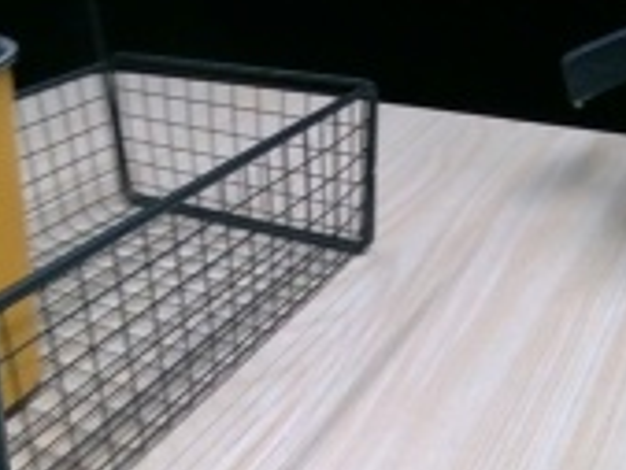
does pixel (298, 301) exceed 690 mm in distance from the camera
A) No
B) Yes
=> A
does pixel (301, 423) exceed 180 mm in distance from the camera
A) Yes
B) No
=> A
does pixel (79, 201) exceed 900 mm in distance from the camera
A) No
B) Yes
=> A
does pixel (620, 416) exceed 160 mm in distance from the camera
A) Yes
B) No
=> A
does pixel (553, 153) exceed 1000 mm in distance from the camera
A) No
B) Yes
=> A
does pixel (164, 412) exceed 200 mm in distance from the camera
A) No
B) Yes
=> B
